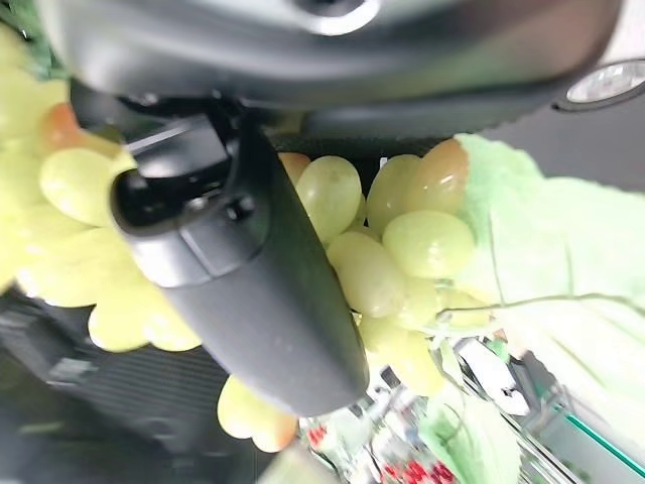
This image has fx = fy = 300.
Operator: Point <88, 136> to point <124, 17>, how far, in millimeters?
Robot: 71 millimeters
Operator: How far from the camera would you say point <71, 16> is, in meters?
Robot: 0.038 meters
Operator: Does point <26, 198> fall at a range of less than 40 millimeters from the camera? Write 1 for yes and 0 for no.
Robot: 0
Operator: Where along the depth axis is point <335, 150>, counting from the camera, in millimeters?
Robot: 92 millimeters
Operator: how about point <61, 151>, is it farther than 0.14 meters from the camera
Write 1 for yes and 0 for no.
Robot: 0
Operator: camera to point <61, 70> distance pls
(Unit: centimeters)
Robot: 12.7 centimeters
